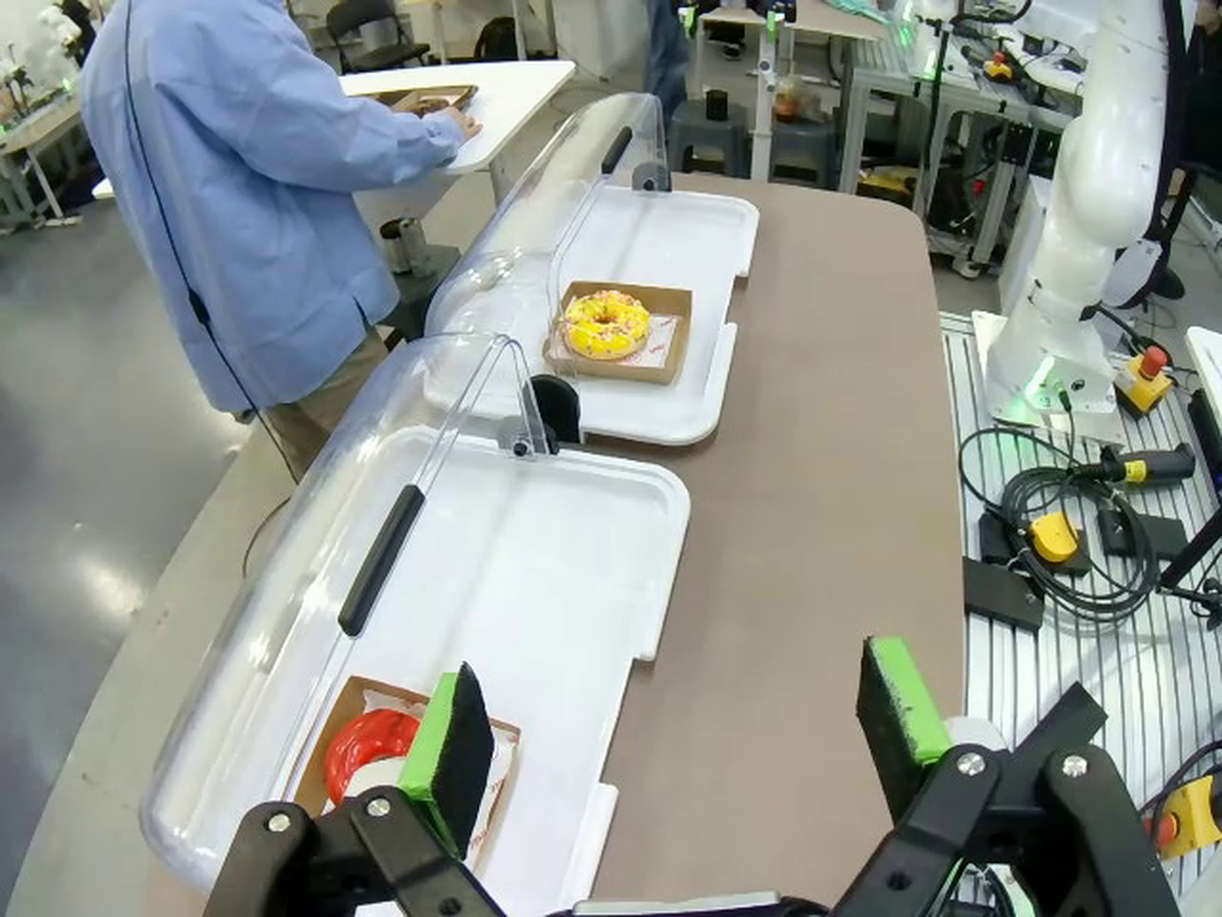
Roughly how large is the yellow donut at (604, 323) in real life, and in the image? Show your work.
Real span ≈ 9.0 cm
Opposite edges: (564, 325), (648, 325)
Span in pixels = 648 − 564 = 84 px
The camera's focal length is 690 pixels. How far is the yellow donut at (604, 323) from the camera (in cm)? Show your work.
Distance = focal length × real span / span in pixels = 690 × 9.0 / 84 = 73.9 cm
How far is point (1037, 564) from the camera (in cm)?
68.7
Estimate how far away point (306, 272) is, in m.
0.756
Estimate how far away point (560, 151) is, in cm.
68.9
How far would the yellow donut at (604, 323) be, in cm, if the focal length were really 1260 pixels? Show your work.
Distance = focal length × real span / span in pixels = 1260 × 9.0 / 84 = 135.0 cm
